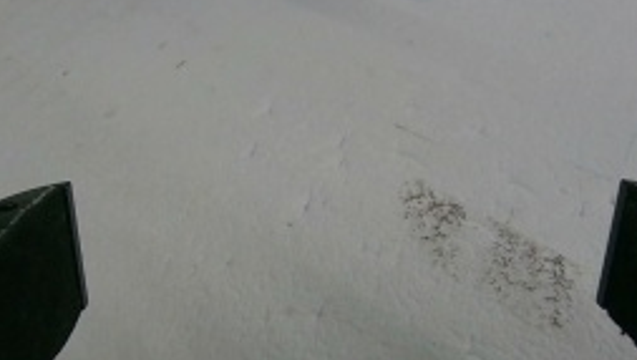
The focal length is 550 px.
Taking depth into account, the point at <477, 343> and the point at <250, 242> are 6.5 centimeters apart.
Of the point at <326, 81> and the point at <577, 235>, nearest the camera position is the point at <577, 235>.
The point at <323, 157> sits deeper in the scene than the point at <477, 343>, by 3.7 centimeters.
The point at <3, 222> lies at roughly 7.3 centimeters from the camera.
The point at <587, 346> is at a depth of 13.5 centimeters.
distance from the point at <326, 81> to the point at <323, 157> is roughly 3.5 centimeters
